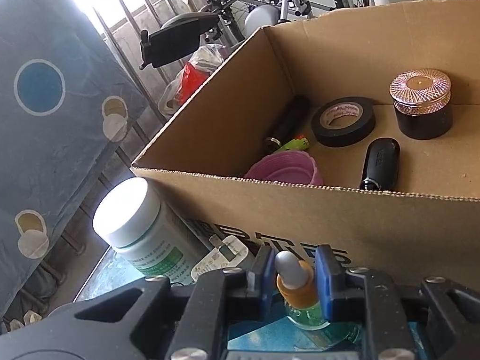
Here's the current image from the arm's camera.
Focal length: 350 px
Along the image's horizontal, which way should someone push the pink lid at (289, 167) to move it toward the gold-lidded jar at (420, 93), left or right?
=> right
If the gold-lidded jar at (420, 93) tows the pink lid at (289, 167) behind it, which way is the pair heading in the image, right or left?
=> right
